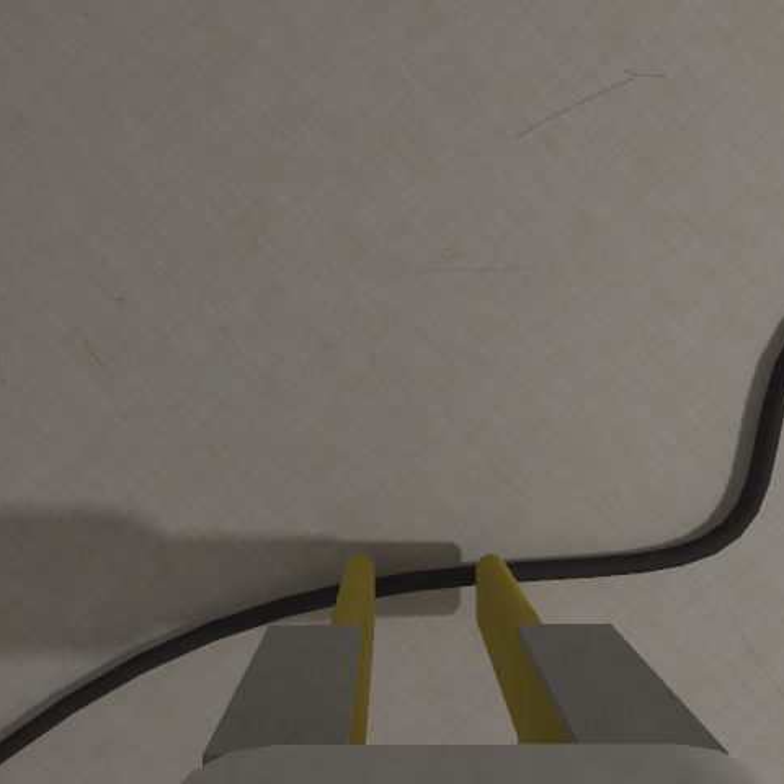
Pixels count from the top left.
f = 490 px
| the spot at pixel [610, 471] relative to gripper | 56 millimetres right, 33 millimetres up, 9 millimetres forward |
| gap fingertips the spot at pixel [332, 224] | 110 millimetres |
